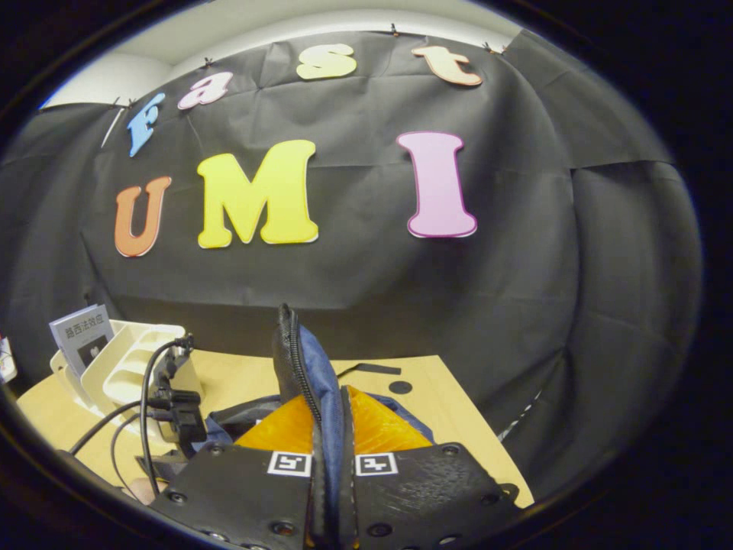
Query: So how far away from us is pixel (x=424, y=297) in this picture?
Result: 0.604m
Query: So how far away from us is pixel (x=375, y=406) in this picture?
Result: 0.108m
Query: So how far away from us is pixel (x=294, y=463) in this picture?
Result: 0.053m
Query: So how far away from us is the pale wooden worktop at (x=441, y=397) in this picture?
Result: 0.478m
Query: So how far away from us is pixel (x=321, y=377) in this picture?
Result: 0.117m
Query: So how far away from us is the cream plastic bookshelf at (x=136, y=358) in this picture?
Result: 0.284m
